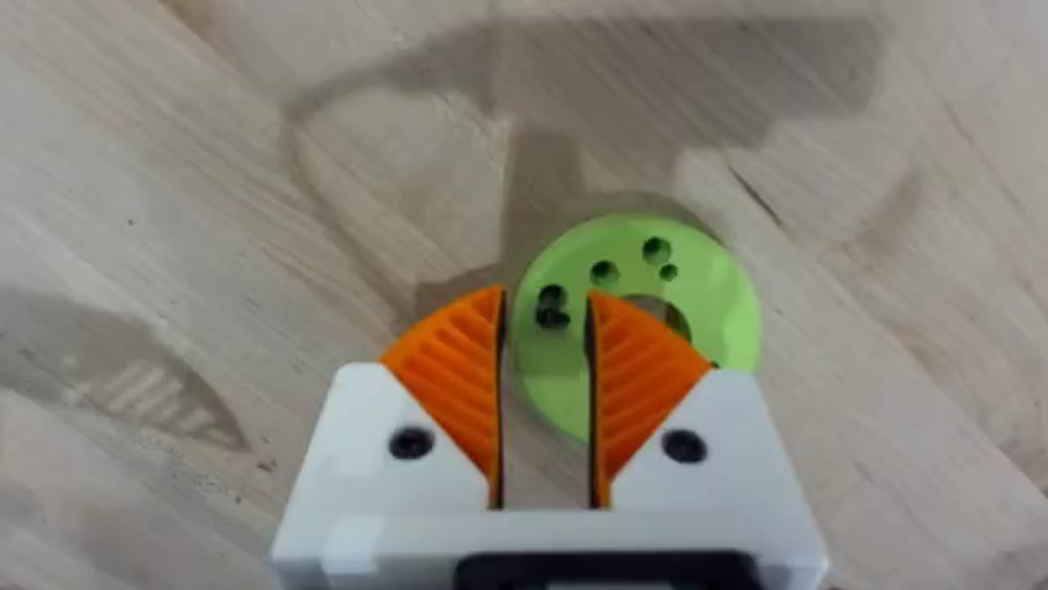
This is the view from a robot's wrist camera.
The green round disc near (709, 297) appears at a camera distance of 208 mm.
